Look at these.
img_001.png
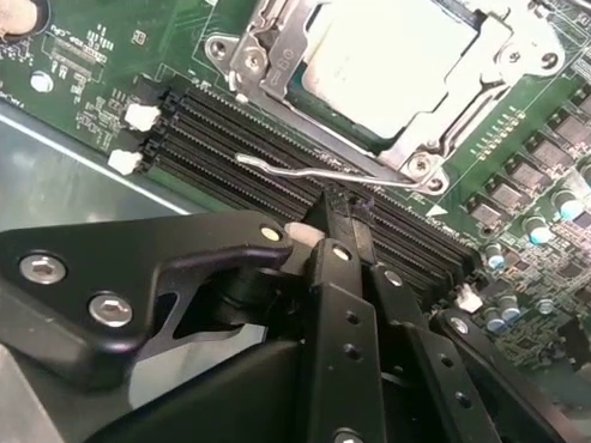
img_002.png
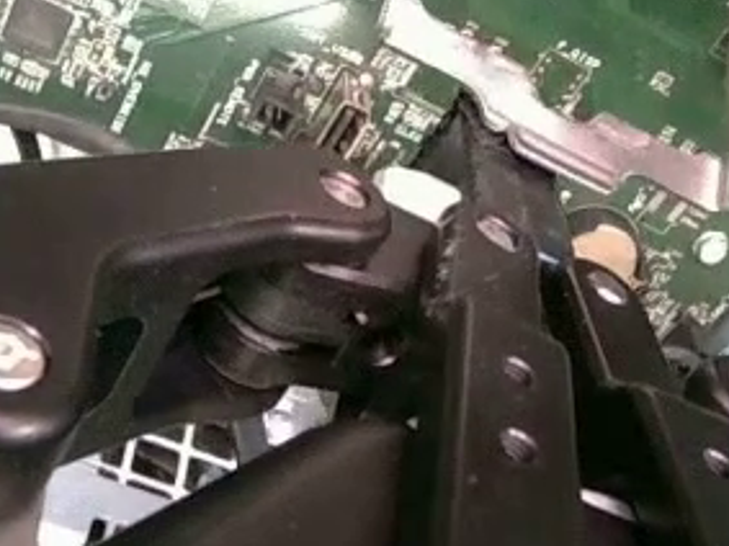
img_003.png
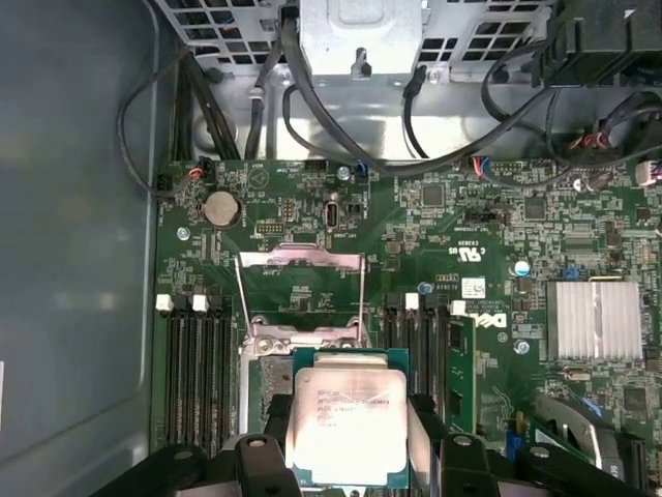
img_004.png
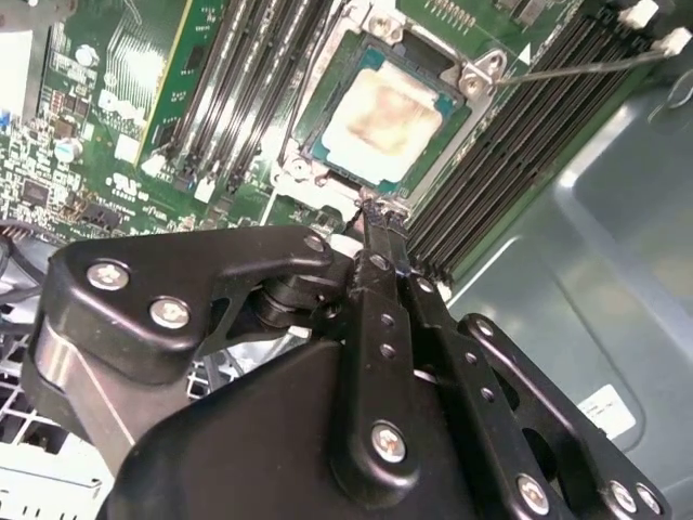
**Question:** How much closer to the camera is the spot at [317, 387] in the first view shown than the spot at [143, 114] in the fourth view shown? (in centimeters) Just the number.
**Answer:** 12.0

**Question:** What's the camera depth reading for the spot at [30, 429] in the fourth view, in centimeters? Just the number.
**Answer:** 21.8

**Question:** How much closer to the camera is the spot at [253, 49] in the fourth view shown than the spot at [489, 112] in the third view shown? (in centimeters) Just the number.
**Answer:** 5.7

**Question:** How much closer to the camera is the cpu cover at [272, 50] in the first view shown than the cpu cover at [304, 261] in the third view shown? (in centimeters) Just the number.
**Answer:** 8.1

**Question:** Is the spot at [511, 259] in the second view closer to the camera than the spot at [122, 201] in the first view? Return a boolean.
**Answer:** true

